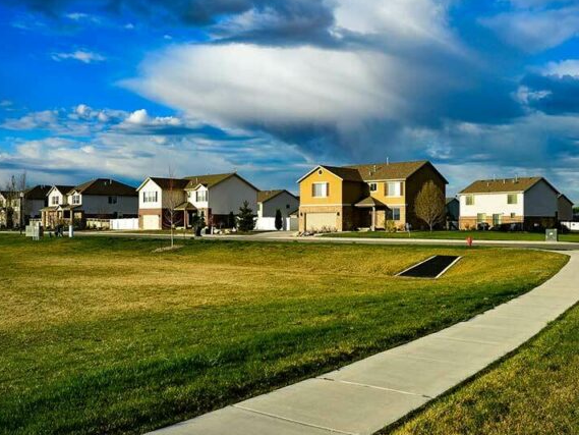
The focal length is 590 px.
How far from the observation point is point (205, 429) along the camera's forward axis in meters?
5.68

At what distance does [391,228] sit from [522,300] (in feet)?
172

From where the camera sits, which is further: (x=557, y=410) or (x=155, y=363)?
(x=155, y=363)

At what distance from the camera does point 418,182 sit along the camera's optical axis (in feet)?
227

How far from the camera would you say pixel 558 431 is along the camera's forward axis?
526 cm

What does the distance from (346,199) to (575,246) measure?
31958 mm

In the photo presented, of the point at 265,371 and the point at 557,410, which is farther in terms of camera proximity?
the point at 265,371

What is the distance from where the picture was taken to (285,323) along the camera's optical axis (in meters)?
11.5

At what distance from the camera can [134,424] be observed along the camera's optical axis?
230 inches

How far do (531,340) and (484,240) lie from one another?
39908 mm

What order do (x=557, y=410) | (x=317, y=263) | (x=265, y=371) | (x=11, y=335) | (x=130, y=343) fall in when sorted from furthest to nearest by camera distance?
(x=317, y=263) > (x=11, y=335) > (x=130, y=343) > (x=265, y=371) > (x=557, y=410)

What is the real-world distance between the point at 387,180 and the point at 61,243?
35.8 meters

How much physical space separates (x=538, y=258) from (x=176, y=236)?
43.9 meters

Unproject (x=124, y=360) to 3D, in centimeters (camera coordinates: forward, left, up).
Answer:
(894, 243, -211)

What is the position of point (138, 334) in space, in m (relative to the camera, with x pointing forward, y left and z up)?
(11.95, 2.97, -2.32)

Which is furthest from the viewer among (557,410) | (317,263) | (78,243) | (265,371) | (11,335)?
(78,243)

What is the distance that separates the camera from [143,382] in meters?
7.27

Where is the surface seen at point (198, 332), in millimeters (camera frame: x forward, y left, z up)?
(11268, 1692, -2166)

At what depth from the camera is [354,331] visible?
1015cm

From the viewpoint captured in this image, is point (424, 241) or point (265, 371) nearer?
point (265, 371)

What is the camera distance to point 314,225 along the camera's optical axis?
72716 mm

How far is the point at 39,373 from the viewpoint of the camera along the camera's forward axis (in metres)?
8.63

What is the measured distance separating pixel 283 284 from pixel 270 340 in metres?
13.9
